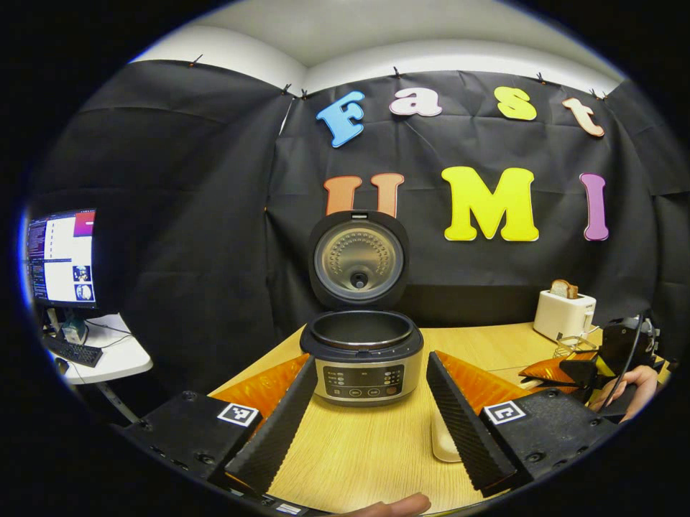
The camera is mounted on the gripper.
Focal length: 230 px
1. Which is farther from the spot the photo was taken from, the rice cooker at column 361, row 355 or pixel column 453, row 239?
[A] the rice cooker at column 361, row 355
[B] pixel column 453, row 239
[B] pixel column 453, row 239
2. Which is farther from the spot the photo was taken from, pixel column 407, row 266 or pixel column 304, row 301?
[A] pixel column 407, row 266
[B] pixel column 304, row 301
[B] pixel column 304, row 301
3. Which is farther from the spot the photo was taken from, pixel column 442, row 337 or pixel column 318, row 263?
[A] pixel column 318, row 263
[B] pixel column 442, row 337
[B] pixel column 442, row 337
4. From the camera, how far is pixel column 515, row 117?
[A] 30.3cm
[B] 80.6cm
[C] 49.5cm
[C] 49.5cm
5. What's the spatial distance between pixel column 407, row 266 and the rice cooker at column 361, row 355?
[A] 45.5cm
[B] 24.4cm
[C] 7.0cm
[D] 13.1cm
[B] 24.4cm
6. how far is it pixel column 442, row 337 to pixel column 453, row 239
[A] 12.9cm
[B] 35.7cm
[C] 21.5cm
[B] 35.7cm
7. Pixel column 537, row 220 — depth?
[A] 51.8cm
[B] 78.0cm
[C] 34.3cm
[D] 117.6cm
[A] 51.8cm
